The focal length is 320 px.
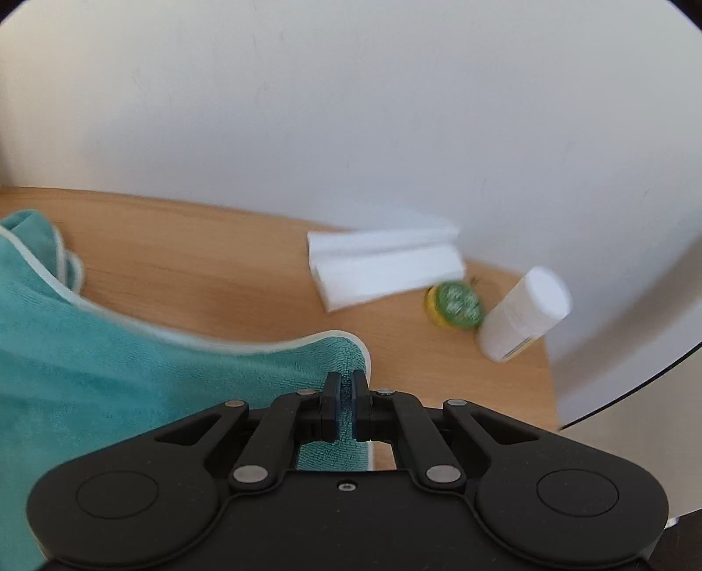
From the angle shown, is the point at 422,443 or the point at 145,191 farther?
the point at 145,191

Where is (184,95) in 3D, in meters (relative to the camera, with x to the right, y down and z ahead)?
(-0.118, -0.155, 0.182)

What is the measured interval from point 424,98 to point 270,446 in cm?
21.7

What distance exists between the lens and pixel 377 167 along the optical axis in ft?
0.754

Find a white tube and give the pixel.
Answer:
(522,314)

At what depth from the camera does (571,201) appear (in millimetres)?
226

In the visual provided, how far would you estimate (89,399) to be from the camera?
0.150 metres

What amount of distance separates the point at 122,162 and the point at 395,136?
0.242 meters

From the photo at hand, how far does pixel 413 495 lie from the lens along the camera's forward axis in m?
0.051

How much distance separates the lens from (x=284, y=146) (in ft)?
0.723

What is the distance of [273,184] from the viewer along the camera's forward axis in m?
0.249

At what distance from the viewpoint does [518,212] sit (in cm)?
24.6

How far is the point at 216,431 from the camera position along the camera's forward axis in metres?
0.071

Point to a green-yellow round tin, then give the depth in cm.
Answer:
[456,305], 24.7 cm

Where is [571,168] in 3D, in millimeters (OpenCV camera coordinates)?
(189, -112, 201)

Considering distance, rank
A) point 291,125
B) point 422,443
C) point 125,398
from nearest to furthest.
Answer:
point 422,443 < point 125,398 < point 291,125

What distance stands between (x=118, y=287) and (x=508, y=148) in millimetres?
311

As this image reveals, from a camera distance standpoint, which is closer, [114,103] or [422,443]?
[422,443]

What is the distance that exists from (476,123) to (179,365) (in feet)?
0.834
